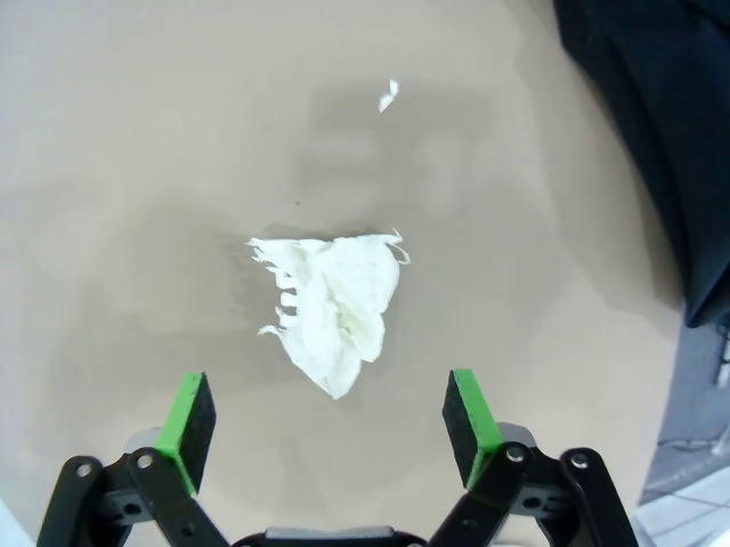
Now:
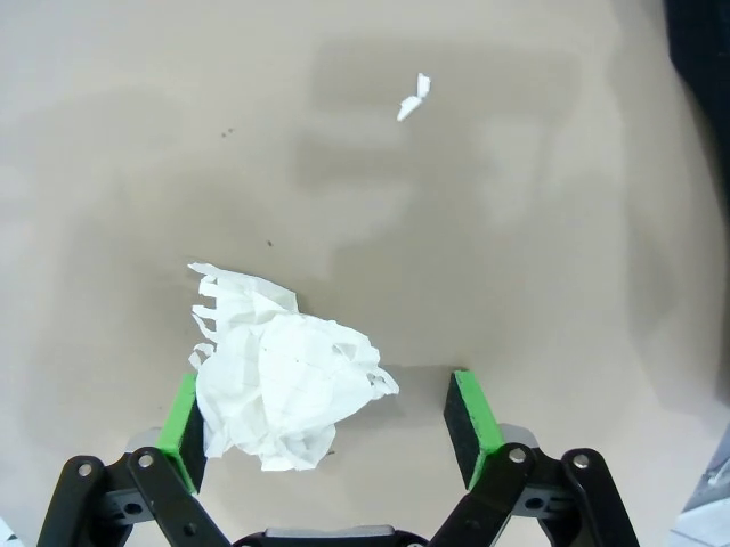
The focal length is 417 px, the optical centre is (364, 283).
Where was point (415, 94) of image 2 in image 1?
[389, 93]
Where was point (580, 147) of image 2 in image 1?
[501, 116]
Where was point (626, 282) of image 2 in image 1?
[553, 206]
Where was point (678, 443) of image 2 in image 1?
[635, 344]
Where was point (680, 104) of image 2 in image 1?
[573, 77]
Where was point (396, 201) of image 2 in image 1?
[383, 165]
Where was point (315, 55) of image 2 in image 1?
[321, 74]
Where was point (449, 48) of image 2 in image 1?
[407, 63]
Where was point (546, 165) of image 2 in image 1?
[480, 131]
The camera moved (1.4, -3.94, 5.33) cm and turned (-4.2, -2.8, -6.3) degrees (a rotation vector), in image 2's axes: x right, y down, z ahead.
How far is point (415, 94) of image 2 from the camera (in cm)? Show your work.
In image 1: (389, 93)
Lens distortion: too large to triangulate
Depth by eye ≈ 11.0 cm
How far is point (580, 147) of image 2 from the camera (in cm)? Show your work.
In image 1: (501, 116)
Lens distortion: too large to triangulate
Depth by eye ≈ 11.1 cm
